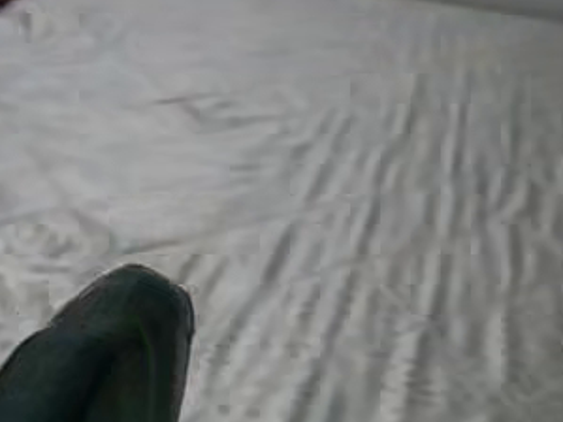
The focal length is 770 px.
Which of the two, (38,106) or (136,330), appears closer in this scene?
(136,330)

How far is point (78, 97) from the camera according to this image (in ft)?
3.22

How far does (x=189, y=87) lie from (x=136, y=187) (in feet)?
0.81

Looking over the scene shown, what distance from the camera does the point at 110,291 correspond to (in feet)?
0.29

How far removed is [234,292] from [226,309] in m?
0.02

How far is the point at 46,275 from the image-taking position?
687 mm

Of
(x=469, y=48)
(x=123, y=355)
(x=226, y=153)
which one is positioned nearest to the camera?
(x=123, y=355)

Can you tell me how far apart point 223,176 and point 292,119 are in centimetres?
15.8

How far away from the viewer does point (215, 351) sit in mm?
610

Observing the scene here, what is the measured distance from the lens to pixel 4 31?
1.15 meters

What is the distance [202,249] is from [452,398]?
27.5 centimetres

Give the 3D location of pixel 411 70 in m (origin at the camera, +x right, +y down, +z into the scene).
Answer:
(0.185, -0.198, 1.100)

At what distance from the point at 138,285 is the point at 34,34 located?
1126 millimetres

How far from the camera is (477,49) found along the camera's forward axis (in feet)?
3.89

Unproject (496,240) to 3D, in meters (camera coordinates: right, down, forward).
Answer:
(0.215, 0.029, 0.755)

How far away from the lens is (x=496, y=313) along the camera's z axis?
2.159 feet

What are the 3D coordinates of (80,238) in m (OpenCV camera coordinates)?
(-0.182, 0.027, 0.734)

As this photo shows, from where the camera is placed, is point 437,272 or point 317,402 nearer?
point 317,402

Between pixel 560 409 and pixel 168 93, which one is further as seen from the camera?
pixel 168 93

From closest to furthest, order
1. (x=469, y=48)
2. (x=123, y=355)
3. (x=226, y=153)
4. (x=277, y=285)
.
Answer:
(x=123, y=355), (x=277, y=285), (x=226, y=153), (x=469, y=48)

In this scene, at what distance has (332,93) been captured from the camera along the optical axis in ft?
3.36

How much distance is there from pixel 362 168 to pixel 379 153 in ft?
0.14

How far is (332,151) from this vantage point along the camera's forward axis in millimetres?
891
